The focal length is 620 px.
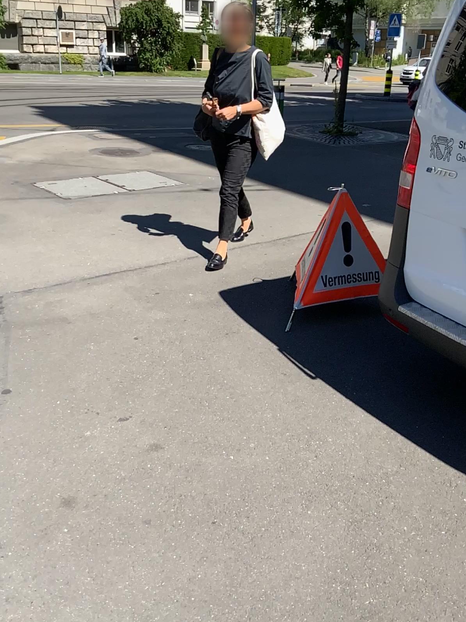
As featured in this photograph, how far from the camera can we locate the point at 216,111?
13.5 ft

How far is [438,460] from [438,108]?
1.29m

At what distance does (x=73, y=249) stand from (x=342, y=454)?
2695 millimetres

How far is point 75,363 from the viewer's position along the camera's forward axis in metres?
2.82

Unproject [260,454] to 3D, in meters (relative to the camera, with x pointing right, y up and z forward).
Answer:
(0.10, -0.52, 2.27)

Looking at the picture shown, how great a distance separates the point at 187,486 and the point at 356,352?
1.32m

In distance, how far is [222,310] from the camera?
3.45 meters

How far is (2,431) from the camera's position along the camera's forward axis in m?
2.34

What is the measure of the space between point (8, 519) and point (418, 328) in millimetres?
1654

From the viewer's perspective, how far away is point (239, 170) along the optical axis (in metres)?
4.11

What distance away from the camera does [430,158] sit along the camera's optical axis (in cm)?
235

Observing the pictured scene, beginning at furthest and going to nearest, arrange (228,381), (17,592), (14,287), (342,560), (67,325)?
(14,287) > (67,325) > (228,381) > (342,560) > (17,592)

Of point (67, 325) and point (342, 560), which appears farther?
point (67, 325)

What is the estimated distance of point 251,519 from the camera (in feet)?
6.43

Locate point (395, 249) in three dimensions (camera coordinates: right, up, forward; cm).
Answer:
(68, 26, 263)

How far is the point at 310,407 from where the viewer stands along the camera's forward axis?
2.58 metres

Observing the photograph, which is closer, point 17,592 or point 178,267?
point 17,592

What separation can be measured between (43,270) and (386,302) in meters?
2.26

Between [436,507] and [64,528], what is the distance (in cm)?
119

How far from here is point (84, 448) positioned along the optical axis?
226cm

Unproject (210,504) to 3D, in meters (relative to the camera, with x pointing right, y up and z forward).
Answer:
(-0.07, -0.62, 2.02)

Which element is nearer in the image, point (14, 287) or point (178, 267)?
point (14, 287)

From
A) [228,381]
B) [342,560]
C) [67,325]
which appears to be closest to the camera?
[342,560]
